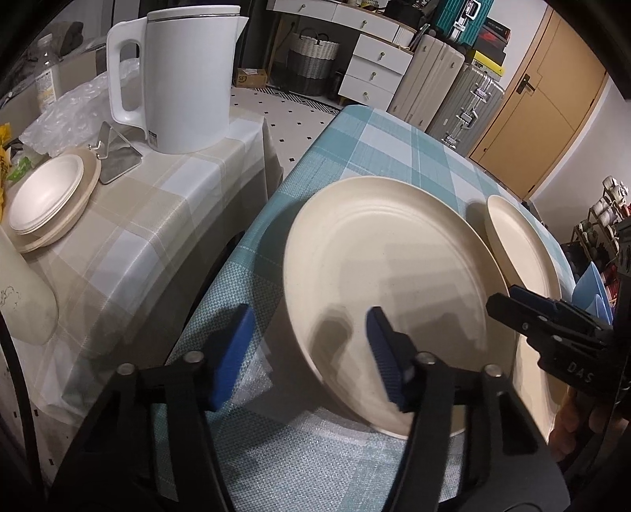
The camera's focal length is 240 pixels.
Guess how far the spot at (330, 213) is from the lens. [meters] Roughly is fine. Roughly 0.19 m.
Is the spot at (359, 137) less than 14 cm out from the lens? No.
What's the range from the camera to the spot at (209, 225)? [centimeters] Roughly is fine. Roughly 39 cm.
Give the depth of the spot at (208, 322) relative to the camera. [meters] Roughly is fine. Roughly 0.13 m.
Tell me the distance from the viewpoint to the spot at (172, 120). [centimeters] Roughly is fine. Roughly 30 cm.
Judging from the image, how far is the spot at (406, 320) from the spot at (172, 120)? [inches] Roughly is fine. Roughly 16 in.
